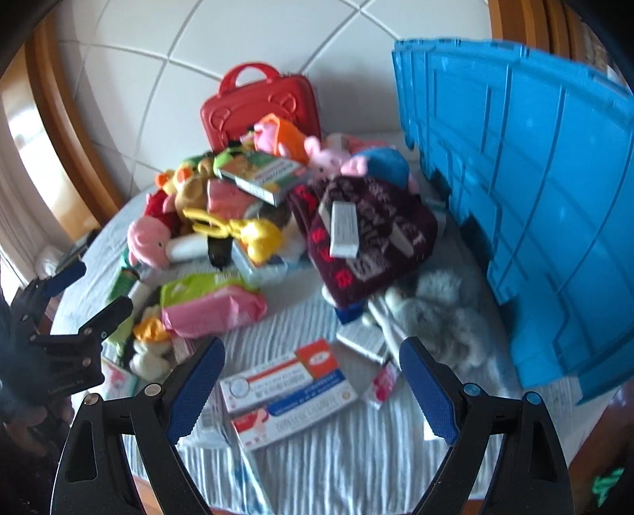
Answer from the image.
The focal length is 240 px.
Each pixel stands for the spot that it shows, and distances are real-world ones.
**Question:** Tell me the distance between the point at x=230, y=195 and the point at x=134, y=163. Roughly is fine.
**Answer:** approximately 0.75 m

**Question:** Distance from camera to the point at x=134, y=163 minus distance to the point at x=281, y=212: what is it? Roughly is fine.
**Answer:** approximately 0.37 m

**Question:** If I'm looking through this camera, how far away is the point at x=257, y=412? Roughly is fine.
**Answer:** approximately 0.22 m

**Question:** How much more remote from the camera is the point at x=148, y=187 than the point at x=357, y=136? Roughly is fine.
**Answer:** approximately 0.11 m

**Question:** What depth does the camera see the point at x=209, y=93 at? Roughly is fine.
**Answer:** approximately 0.58 m

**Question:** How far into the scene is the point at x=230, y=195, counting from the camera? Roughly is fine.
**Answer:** approximately 0.36 m

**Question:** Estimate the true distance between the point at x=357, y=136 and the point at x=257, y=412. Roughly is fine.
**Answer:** approximately 0.77 m

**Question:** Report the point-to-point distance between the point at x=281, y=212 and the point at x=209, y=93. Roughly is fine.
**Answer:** approximately 0.60 m

